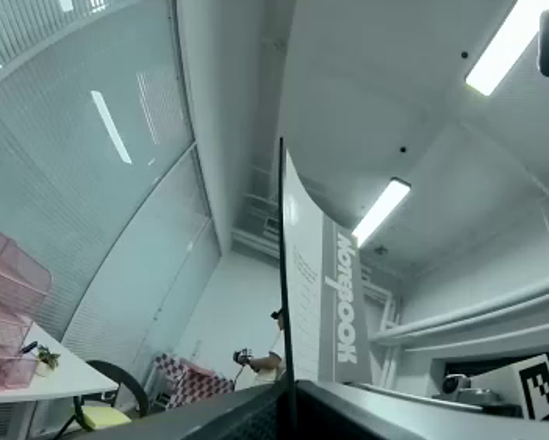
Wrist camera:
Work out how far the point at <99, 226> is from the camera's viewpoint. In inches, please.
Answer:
46.1 in
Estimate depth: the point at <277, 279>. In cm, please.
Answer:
364.3 cm
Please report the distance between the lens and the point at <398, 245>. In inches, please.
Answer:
123.0 in
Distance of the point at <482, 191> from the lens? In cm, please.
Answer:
200.3 cm
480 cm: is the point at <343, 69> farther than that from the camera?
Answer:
no
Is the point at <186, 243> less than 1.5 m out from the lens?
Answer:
no
